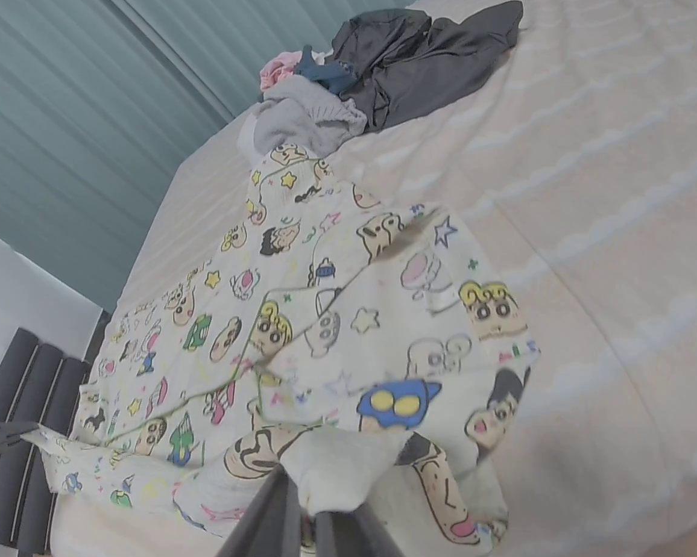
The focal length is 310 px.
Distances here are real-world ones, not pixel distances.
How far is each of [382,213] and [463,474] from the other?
20.0cm

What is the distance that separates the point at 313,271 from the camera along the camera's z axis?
0.304m

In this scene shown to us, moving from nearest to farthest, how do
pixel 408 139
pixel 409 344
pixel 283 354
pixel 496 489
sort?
1. pixel 496 489
2. pixel 409 344
3. pixel 283 354
4. pixel 408 139

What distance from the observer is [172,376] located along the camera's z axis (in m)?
0.304

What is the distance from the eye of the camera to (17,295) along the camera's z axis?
1237 millimetres

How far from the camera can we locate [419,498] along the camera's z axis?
10.4 cm

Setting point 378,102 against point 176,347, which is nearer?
point 176,347

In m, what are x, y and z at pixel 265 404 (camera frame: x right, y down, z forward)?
(-0.060, 0.095, 0.216)

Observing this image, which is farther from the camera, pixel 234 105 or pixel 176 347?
pixel 234 105

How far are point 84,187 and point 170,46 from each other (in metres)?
0.929

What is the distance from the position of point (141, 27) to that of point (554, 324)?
1.725m

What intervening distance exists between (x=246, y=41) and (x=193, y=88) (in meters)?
0.339

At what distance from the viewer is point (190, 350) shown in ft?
1.033

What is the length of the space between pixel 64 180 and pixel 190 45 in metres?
1.026

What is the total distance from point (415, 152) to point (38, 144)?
1.928 m

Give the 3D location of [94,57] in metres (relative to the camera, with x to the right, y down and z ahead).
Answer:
(-1.132, -1.078, 0.984)

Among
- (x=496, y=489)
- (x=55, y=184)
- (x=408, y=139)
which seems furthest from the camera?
(x=55, y=184)

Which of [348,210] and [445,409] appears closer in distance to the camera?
[445,409]

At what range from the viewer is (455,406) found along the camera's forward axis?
157 mm

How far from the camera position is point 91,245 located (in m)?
1.574

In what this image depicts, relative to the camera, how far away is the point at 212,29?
1.113m

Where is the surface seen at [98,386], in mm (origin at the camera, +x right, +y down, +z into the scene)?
(-407, 177, 393)

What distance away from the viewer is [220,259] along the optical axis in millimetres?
385
